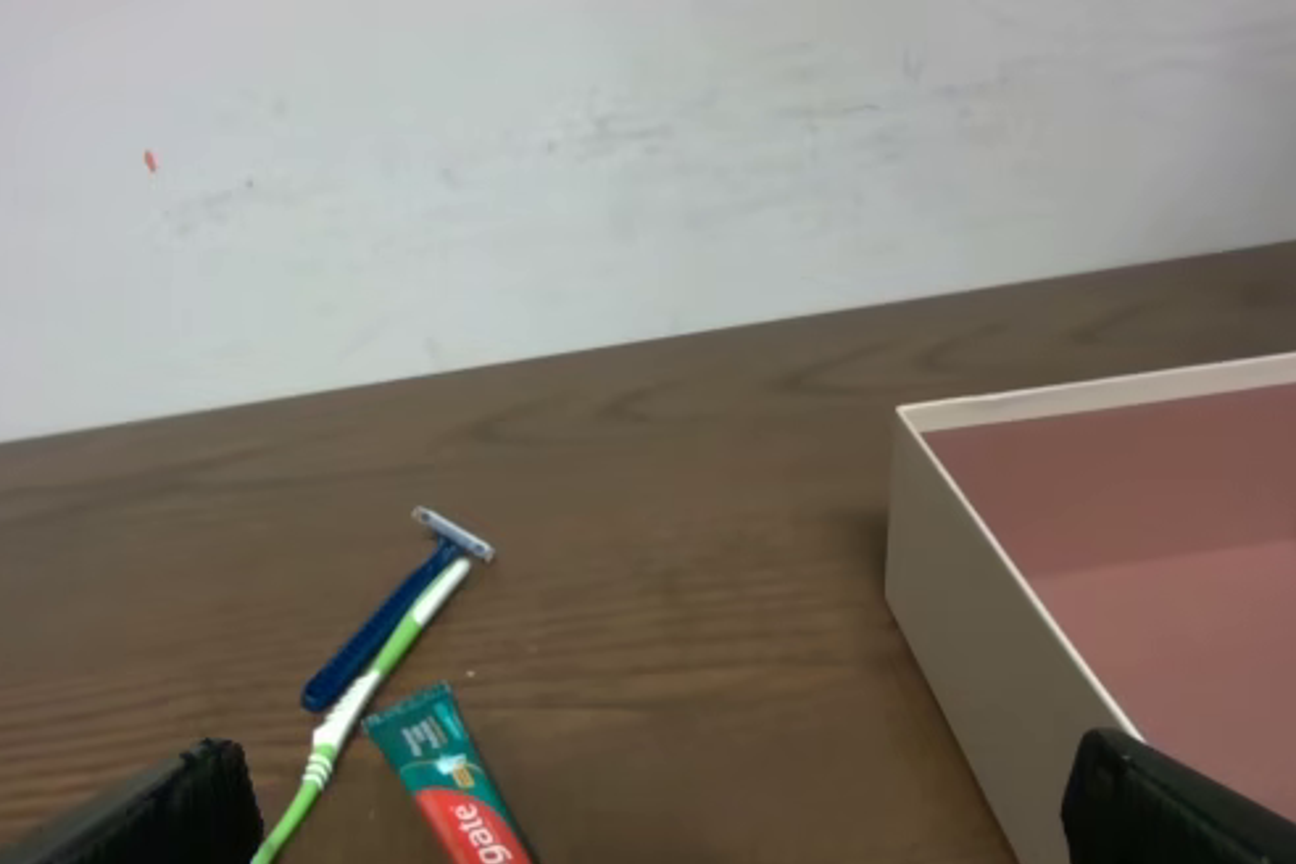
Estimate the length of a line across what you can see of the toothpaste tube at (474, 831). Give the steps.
Physical size ≈ 2.1 cm
Endpoints: (447, 847), (509, 813)
Apparent size = √((509 - 447)² + (847 - 813)²) = 71 px
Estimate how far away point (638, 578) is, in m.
0.39
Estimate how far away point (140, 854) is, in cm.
7.6
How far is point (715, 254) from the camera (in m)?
0.60
